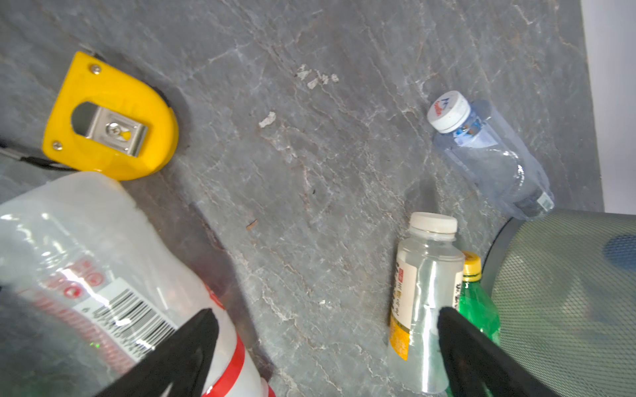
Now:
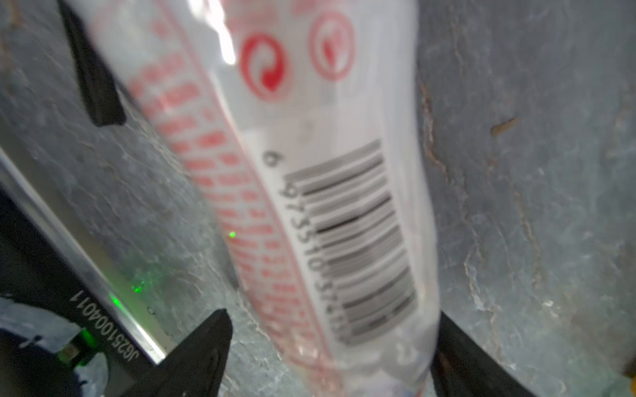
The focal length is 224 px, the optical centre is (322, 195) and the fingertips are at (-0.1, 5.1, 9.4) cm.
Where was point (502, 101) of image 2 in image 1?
[246, 214]
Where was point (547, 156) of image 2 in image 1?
[281, 231]
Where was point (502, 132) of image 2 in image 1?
[252, 227]
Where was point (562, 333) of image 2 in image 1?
[340, 315]
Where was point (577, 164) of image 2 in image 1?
[298, 230]
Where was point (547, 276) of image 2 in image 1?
[313, 287]
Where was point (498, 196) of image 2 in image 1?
[265, 256]
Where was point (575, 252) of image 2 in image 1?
[321, 270]
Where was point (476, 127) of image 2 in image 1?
[237, 229]
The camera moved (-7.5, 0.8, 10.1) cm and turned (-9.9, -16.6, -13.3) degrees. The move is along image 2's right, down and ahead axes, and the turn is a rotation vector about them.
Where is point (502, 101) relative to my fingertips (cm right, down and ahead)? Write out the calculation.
Same point in image 1: (246, 214)
Lens distortion: small
Corrected for the turn = (246, 214) rotated by (9.9, 16.6, 13.3) degrees = (315, 165)
Parallax in x = 315 - 502 = -187 px
Pixels from centre = 315 - 322 = -7 px
Depth = (focal length × move right - pixels from centre × move ahead) / parallax = (224 × (-7.5) - (-7) × 10.1) / (-187) = (-1680 - (-70.7)) / (-187) = -1609.3 / (-187) = 8.6 cm
Right of the camera ≈ 6.9 cm
Down from the camera ≈ -3.4 cm
From the fingertips = (right, down, depth) - fingertips = (6.9, -3.4, 8.6) - (-0.1, 5.1, 9.4) = (7.0, -8.5, -0.8) cm
Between the fingers? no
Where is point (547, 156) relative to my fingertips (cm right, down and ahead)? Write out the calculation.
Same point in image 1: (281, 231)
Lens distortion: small
Corrected for the turn = (281, 231) rotated by (9.9, 16.6, 13.3) degrees = (344, 189)
Parallax in x = 344 - 547 = -203 px
Pixels from centre = 344 - 322 = 22 px
Depth = (focal length × move right - pixels from centre × move ahead) / parallax = (224 × (-7.5) - 22 × 10.1) / (-203) = (-1680 - 222.2) / (-203) = -1902.2 / (-203) = 9.4 cm
Right of the camera = (x - centre x) × depth / focal length = (547 - 322) × 9.4 / 224 = 9.4 cm
Down from the camera = (y - centre y) × depth / focal length = (156 - 195) × 9.4 / 224 = -1.6 cm
From the fingertips = (right, down, depth) - fingertips = (9.4, -1.6, 9.4) - (-0.1, 5.1, 9.4) = (9.5, -6.7, 0.0) cm
Between the fingers? no
